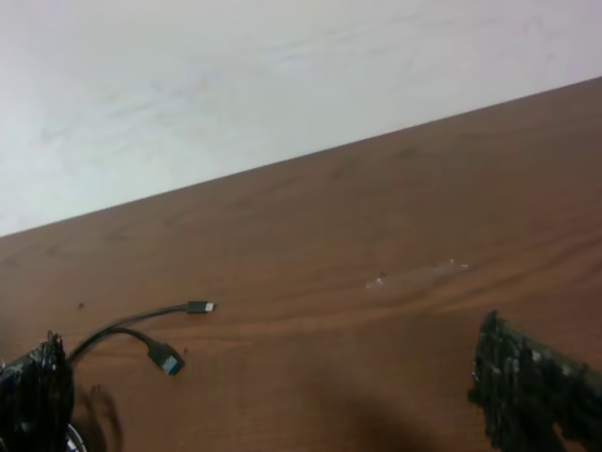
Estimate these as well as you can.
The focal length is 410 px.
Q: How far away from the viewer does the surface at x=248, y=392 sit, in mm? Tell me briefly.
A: Somewhere near 293 mm.
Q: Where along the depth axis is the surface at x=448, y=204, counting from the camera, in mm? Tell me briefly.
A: Estimated at 417 mm.
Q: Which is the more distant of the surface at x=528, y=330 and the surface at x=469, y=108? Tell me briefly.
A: The surface at x=469, y=108.
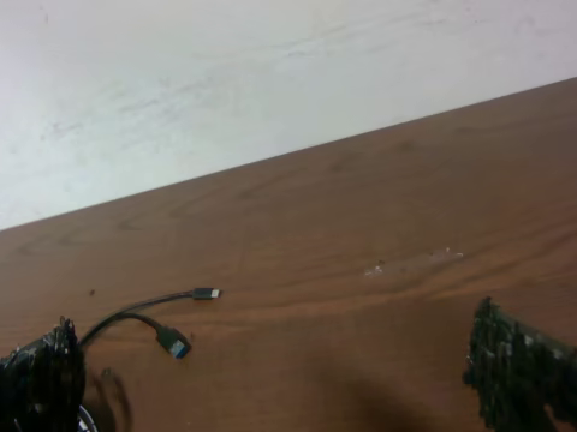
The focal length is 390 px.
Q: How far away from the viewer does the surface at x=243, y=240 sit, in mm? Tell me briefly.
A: Somewhere near 448 mm.
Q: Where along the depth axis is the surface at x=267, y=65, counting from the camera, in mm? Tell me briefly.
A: Estimated at 549 mm.
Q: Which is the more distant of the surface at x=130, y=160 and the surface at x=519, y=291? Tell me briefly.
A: The surface at x=130, y=160.
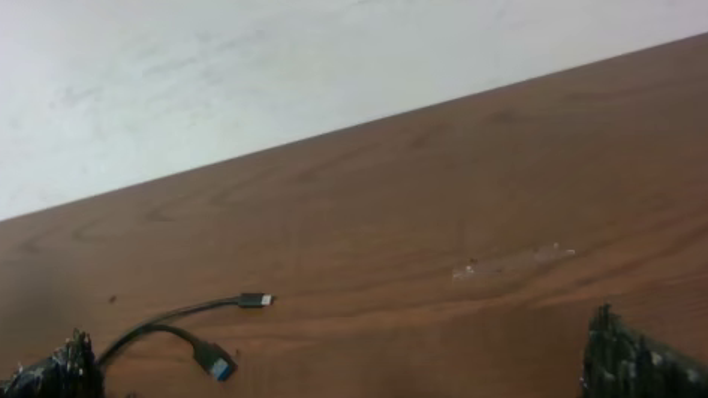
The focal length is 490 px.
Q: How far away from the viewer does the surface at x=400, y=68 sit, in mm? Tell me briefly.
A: Somewhere near 578 mm.
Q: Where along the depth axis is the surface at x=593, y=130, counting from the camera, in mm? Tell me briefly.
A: Estimated at 449 mm.
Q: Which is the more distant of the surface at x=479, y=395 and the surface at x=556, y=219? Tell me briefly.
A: The surface at x=556, y=219.
